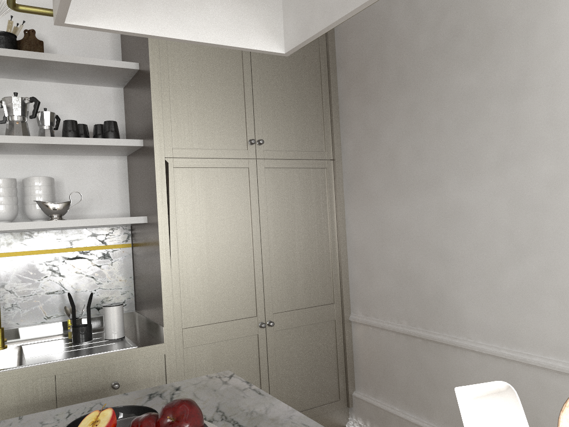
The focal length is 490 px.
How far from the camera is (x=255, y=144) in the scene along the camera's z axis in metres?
2.51

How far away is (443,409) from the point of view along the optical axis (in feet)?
7.19

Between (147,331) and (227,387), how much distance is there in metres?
1.24

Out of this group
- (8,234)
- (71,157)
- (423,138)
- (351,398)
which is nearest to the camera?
(423,138)

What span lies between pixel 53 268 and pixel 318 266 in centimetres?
136

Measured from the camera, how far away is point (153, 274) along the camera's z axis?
233cm

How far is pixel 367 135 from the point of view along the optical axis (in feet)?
8.39

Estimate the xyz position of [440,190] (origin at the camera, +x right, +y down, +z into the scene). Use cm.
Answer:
(68, -10, 215)

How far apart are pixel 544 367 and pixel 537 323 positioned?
0.15 metres

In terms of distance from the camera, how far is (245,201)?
2.48 metres

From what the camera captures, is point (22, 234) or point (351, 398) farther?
point (351, 398)

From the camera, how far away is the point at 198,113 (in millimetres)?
2368

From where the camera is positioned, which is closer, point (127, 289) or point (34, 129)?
point (34, 129)

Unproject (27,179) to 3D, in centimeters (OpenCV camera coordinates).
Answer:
(-121, -16, 232)

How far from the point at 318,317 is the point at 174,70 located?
146 centimetres

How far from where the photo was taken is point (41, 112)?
2.29 metres

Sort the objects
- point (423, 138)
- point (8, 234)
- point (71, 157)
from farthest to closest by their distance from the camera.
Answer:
point (71, 157) → point (8, 234) → point (423, 138)

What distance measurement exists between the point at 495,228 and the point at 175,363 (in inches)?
58.8

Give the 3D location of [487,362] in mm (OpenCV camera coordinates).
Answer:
(816, 600, 1981)

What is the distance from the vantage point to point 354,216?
2676mm

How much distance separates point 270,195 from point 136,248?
765 mm

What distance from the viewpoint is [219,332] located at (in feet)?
7.78
